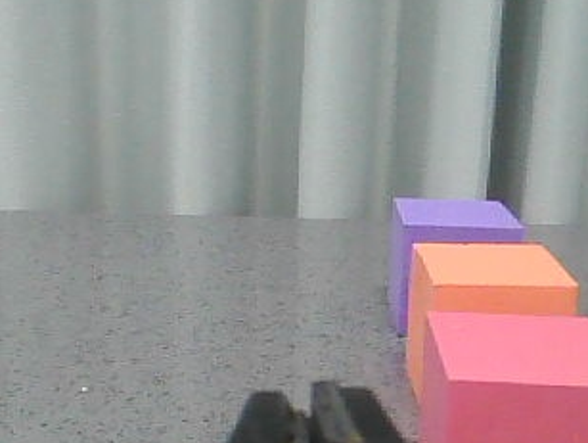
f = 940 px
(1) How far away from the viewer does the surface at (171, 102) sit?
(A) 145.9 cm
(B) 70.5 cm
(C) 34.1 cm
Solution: B
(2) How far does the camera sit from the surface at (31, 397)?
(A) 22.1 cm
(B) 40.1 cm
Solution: B
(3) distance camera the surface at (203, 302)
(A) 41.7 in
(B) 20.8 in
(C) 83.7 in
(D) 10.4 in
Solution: B
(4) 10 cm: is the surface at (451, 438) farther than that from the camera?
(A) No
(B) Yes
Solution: B
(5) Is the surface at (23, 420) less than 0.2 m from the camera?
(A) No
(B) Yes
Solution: A
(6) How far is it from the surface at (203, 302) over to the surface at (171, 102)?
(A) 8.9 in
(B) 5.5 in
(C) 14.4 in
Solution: A
